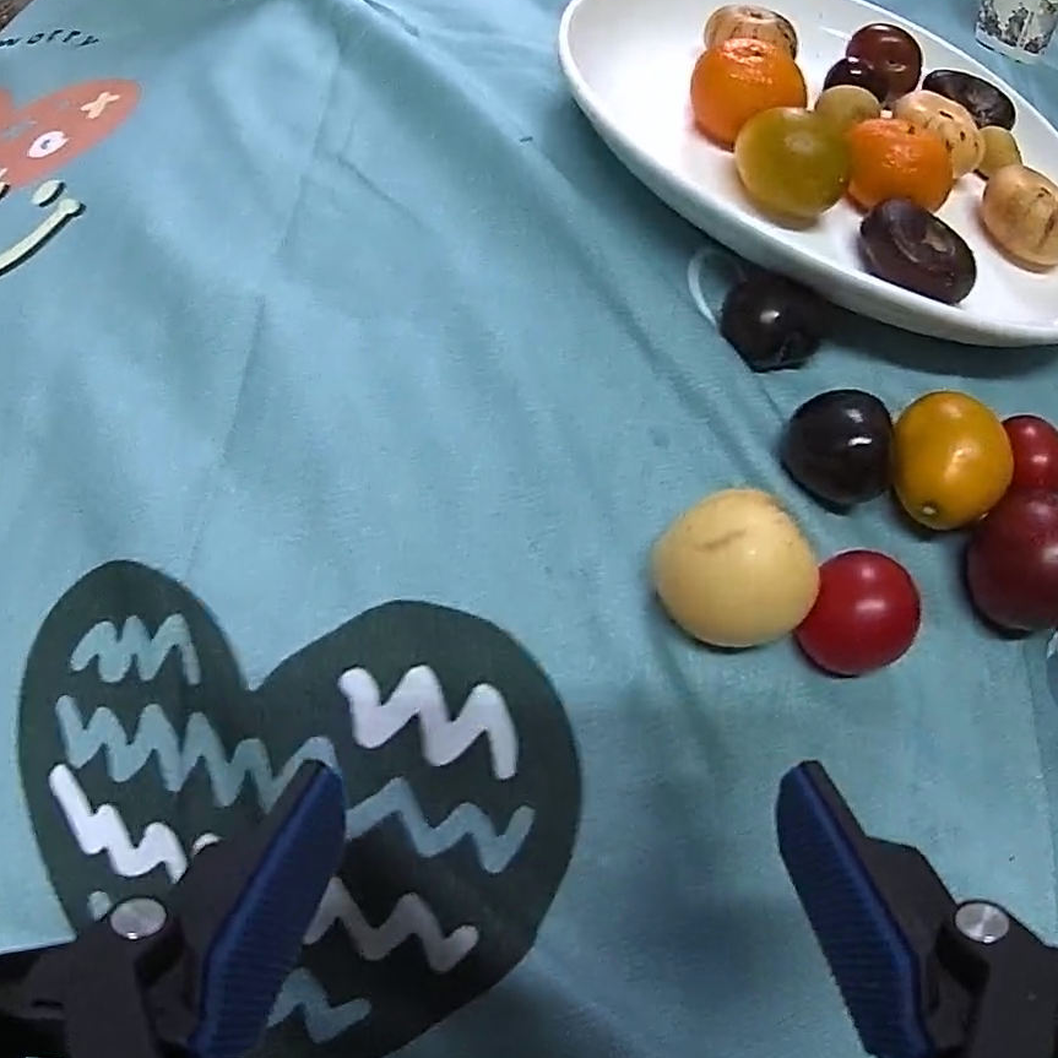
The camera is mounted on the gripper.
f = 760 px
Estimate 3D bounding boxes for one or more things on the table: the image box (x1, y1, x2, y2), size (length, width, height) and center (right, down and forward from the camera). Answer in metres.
- pale yellow round fruit: [651, 489, 819, 649], [0.034, 0.031, 0.031], [0.045, 0.013, 0.169] m
- red cherry tomato: [796, 550, 921, 677], [0.029, 0.026, 0.021], [0.080, 0.022, 0.174] m

